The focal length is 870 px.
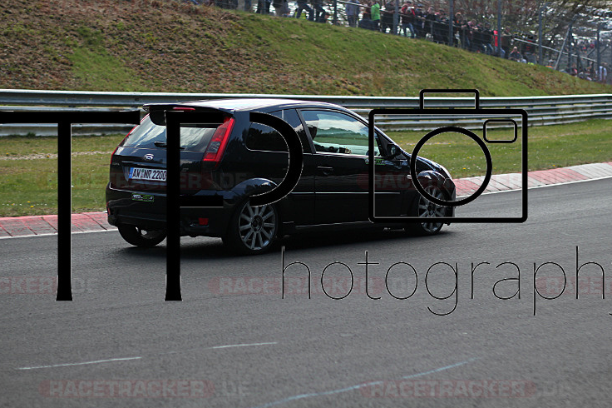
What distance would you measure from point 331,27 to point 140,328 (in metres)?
30.0

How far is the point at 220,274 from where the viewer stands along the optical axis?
311 inches

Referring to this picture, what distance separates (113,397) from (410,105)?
21481 mm

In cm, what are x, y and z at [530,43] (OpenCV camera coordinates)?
(932, -664, 3605)

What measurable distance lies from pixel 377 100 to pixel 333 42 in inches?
394

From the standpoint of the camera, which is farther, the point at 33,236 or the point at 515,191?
the point at 515,191

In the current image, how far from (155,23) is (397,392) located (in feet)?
88.4

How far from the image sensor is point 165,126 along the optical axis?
8.78 metres

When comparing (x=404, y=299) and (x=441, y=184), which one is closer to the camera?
(x=404, y=299)

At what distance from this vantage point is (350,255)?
894 centimetres

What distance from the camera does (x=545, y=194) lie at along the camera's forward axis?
1451 centimetres

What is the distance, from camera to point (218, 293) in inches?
280

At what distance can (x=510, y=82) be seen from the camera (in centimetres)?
3669

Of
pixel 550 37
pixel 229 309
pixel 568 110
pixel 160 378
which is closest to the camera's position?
pixel 160 378

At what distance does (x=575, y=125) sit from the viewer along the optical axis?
30.1 metres

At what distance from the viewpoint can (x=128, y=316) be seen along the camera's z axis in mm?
6304

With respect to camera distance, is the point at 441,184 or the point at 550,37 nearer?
the point at 441,184

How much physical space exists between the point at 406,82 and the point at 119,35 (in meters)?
11.2

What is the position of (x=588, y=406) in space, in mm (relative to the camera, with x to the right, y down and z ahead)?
(1434, 1028, 4416)

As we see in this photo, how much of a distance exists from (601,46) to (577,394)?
116 ft

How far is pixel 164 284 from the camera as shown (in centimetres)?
746

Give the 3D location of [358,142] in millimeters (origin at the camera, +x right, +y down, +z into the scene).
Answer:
(580, -671, 9572)

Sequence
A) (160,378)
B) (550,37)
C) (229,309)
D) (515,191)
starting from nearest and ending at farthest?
1. (160,378)
2. (229,309)
3. (515,191)
4. (550,37)
